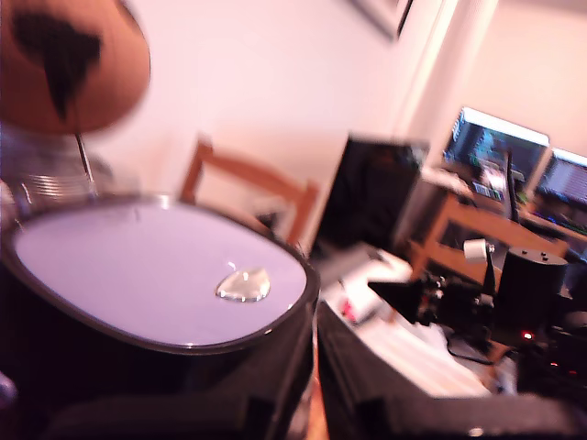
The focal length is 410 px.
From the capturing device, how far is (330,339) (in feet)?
0.339

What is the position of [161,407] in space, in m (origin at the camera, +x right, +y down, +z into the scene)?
(-0.018, 0.026, 0.057)

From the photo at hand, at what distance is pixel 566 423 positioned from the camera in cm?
5.1

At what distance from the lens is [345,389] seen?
83mm

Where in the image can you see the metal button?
[243, 283]

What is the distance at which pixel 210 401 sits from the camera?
0.192ft

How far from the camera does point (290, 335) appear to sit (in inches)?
4.20

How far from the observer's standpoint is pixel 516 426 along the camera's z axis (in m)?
0.051

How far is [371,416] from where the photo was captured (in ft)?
0.208

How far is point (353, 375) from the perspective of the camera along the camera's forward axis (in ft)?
0.282

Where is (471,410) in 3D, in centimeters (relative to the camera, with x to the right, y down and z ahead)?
(2.3, 2.5, 5.4)

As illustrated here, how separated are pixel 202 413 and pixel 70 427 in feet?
0.056
